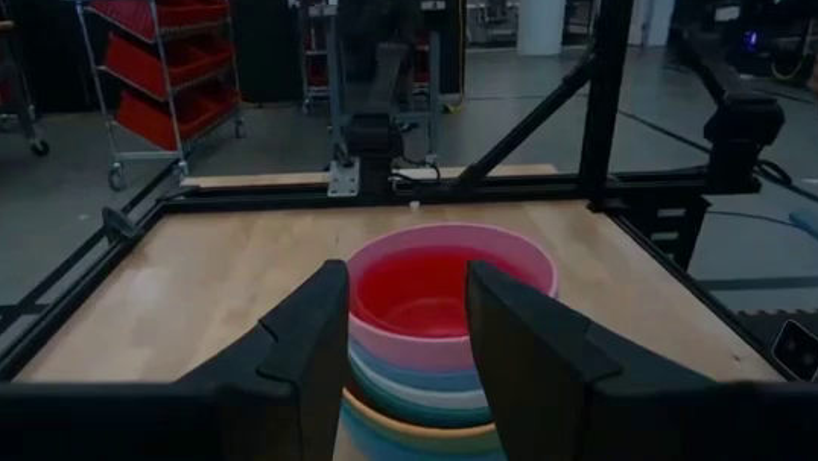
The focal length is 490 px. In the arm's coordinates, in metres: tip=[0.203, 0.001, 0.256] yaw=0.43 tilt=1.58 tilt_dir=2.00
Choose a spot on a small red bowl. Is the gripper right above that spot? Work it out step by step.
Small red bowl: pixel (409, 268)
Spot straight below the gripper: below the image
Gap right in the image ≈ 0.019 m
Gap up in the image ≈ 0.265 m
Image right, in the arm's axes = (cos(yaw), sin(yaw)) = (cos(0.43), sin(0.43)) = (0.909, 0.417)
Image up, in the arm's axes = (-sin(yaw), cos(yaw)) = (-0.417, 0.909)
Move = gap right · image right + gap up · image up = 0.019 · (0.909, 0.417) + 0.265 · (-0.417, 0.909) = (-0.093, 0.249) m
Goal = tip + move = (0.203, 0.001) + (-0.093, 0.249) = (0.110, 0.250) m
Distance to move = √((-0.093)² + 0.249²) = 0.266 m
Lined up (within 0.02 m)? 0.266 ≥ 0.02, so no
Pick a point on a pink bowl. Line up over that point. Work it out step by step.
Pink bowl: pixel (418, 353)
Spot straight below the gripper: below the image
Gap right in the image ≈ 0.015 m
Gap up in the image ≈ 0.141 m
Image right, in the arm's axes = (cos(yaw), sin(yaw)) = (cos(0.43), sin(0.43)) = (0.909, 0.417)
Image up, in the arm's axes = (-sin(yaw), cos(yaw)) = (-0.417, 0.909)
Move = gap right · image right + gap up · image up = 0.015 · (0.909, 0.417) + 0.141 · (-0.417, 0.909) = (-0.045, 0.134) m
Goal = tip + move = (0.203, 0.001) + (-0.045, 0.134) = (0.158, 0.135) m
Distance to move = √((-0.045)² + 0.134²) = 0.141 m
Lined up before the move (within 0.02 m)? 0.141 ≥ 0.02, so no
